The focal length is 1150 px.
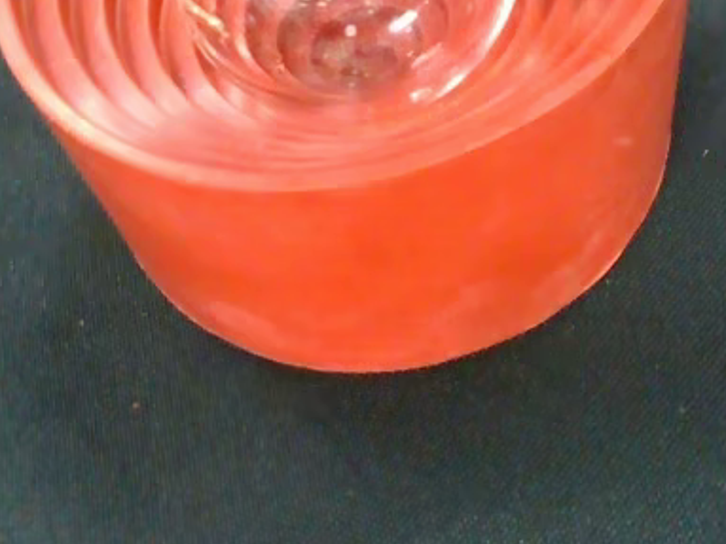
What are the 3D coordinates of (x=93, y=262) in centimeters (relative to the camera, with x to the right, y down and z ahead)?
(-4.4, -0.2, 18.9)

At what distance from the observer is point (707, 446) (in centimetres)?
16.3

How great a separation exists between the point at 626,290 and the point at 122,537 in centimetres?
8.3

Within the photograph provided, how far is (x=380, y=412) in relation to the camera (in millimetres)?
171

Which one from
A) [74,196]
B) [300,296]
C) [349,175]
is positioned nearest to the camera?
[349,175]

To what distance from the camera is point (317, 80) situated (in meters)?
0.156

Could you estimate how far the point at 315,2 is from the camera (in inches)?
6.06

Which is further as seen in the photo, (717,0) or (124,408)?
(717,0)

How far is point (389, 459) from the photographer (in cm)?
16.8

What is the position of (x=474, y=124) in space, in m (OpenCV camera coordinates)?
(0.013, -0.018, 0.137)

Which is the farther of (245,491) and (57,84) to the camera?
(245,491)

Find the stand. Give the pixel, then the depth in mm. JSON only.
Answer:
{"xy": [376, 224], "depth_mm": 140}

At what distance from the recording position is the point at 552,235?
15.5 centimetres

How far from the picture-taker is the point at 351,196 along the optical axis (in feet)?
0.442

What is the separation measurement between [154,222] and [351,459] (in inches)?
1.82

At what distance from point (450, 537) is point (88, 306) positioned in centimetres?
6.9

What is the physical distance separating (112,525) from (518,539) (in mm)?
58

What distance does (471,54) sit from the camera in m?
0.154
